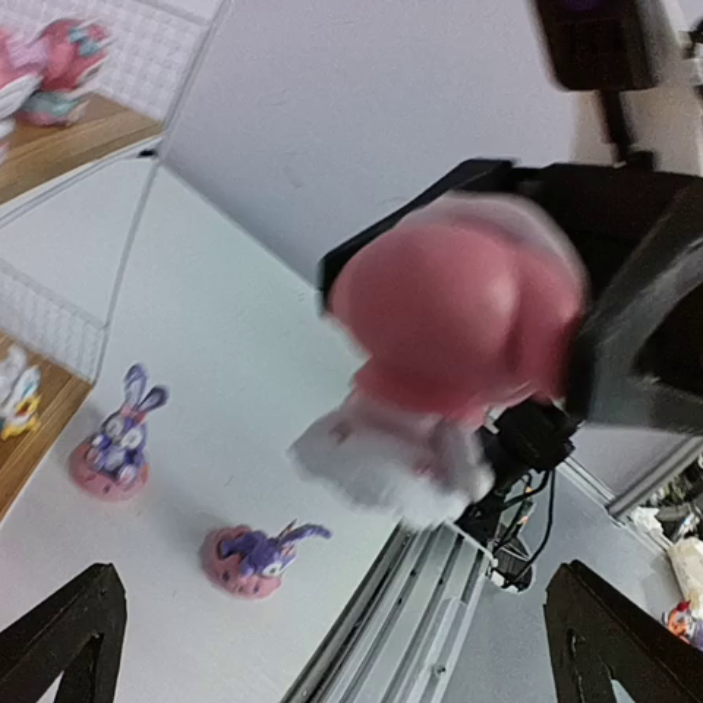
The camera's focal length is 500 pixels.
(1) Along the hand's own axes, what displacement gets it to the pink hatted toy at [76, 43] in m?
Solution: Left 0.118 m, up 0.135 m and forward 0.155 m
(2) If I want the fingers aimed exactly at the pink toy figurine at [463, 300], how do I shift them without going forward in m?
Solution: Right 0.022 m and up 0.059 m
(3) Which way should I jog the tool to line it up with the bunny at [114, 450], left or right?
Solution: Left
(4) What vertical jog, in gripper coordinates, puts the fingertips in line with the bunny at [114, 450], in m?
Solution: Down 0.137 m
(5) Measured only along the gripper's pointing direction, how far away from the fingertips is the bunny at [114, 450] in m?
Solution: 0.222 m
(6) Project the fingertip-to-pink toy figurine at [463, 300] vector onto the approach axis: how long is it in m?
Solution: 0.016 m
